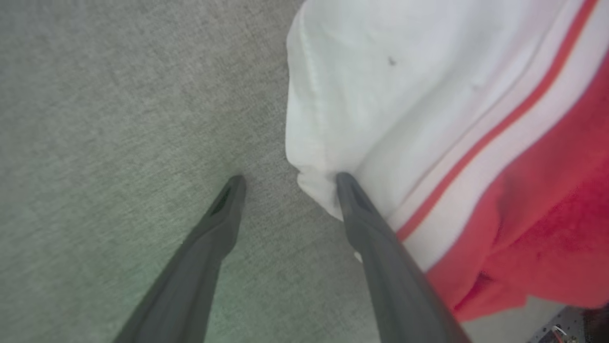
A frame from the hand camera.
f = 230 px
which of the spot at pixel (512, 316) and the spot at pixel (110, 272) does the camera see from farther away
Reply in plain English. The spot at pixel (512, 316) is further.
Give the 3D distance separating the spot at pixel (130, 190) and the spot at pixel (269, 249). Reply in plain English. Somewhere around 2.3 in.
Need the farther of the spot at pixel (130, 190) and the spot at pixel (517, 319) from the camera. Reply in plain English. The spot at pixel (517, 319) is the farther one.
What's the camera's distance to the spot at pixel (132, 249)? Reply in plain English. That's 3.5 in.
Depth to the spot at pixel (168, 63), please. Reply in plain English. Estimated at 3.5 in.
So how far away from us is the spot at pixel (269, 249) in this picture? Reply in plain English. Estimated at 3.8 in.
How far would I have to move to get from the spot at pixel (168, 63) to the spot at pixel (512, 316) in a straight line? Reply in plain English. About 8.8 in.
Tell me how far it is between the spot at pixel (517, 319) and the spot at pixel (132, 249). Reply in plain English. My estimate is 8.3 in.
